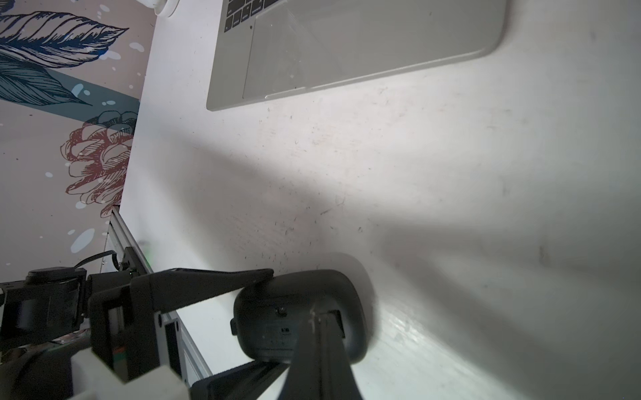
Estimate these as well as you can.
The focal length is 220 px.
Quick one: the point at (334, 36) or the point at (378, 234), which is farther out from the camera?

The point at (334, 36)

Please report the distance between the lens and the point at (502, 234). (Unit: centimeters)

10.6 centimetres

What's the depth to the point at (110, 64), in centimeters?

52.5 centimetres

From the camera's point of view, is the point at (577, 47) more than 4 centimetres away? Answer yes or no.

Yes

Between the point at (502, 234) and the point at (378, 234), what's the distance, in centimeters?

6.2 centimetres

